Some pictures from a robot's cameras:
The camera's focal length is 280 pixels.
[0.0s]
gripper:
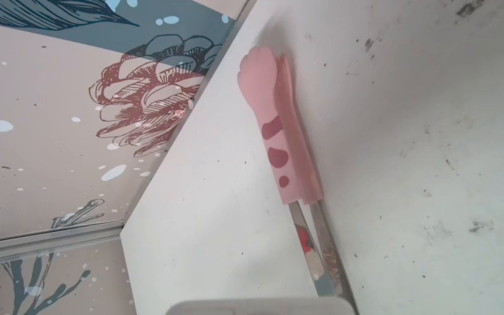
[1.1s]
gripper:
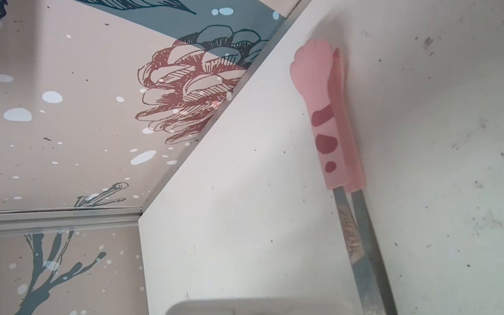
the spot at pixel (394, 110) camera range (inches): 8.8
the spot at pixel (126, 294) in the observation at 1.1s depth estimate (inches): 27.7
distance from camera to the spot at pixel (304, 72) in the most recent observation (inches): 10.2
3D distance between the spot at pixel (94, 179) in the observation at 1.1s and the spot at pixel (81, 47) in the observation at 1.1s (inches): 13.0
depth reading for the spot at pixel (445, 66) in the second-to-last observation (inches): 6.4
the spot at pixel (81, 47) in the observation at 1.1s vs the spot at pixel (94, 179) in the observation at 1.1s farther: spot at pixel (94, 179) in the observation at 1.1s
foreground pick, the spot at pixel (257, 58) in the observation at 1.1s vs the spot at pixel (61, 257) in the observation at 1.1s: spot at pixel (257, 58) in the observation at 1.1s
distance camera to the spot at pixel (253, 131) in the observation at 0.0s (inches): 11.7
